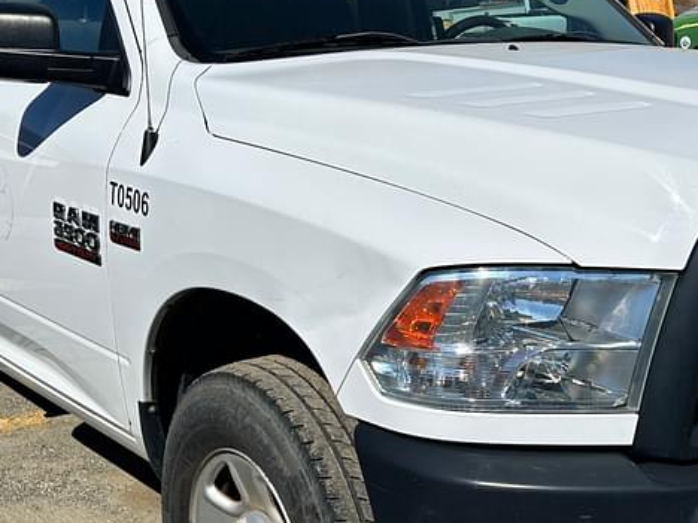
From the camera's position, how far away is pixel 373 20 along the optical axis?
361cm

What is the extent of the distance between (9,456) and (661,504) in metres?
3.34

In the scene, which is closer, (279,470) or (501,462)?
(501,462)

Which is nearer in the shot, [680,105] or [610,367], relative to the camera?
[610,367]

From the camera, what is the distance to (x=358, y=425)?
90.4 inches

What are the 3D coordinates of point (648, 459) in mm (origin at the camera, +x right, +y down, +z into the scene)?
(509, 337, 2090)

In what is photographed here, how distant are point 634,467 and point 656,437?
0.06 m

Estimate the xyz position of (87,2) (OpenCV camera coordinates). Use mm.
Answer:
(-757, -754, 3728)

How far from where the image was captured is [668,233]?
2.08 metres

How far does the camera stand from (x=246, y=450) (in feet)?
8.51

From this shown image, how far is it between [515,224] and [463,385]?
30 centimetres

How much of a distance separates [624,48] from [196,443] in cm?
167

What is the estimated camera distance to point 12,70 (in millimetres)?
3342

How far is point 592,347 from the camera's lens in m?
2.11

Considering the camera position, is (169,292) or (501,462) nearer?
(501,462)

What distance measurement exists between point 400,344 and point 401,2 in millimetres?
1774

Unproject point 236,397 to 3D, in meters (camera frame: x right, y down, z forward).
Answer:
(-0.23, 0.28, 2.62)

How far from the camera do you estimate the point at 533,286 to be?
7.02 ft

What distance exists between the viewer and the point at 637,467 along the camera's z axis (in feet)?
6.82

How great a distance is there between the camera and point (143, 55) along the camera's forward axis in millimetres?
3252

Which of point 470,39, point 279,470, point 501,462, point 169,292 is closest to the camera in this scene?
point 501,462

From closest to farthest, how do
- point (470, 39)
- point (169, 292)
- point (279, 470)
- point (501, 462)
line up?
point (501, 462) → point (279, 470) → point (169, 292) → point (470, 39)

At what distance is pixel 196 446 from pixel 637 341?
1.14 m
